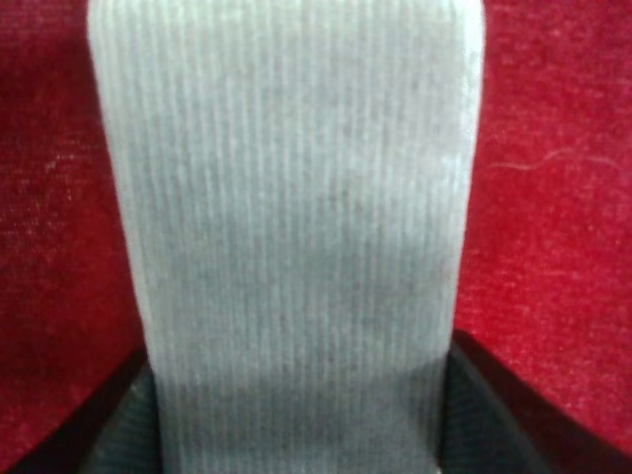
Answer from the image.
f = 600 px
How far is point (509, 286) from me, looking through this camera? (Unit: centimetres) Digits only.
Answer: 15.6
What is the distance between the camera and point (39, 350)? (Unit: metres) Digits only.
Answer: 0.154
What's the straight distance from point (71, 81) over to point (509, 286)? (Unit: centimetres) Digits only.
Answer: 11.5
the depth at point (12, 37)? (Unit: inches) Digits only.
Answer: 5.3
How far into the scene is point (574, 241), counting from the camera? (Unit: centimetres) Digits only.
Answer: 15.4
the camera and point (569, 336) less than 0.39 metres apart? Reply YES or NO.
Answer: YES
